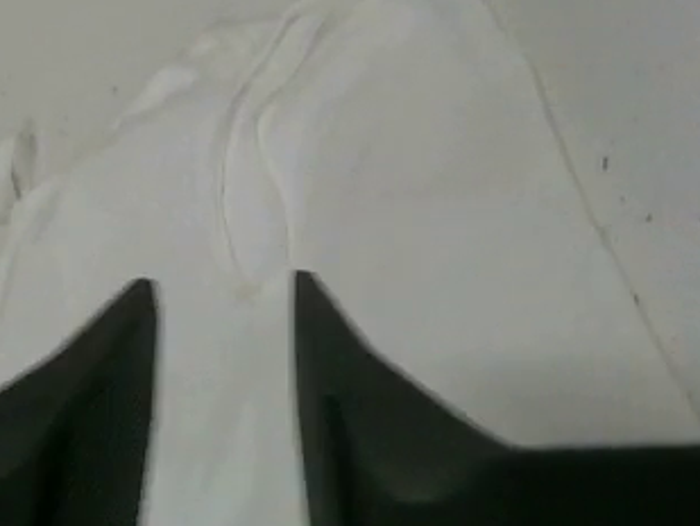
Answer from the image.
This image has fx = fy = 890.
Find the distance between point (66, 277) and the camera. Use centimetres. approx. 42.2 cm
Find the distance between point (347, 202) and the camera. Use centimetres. approx. 32.4 cm
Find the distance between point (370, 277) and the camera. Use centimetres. approx. 31.8 cm
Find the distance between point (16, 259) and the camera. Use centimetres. approx. 44.8 cm
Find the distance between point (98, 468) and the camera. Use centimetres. approx. 9.1 cm
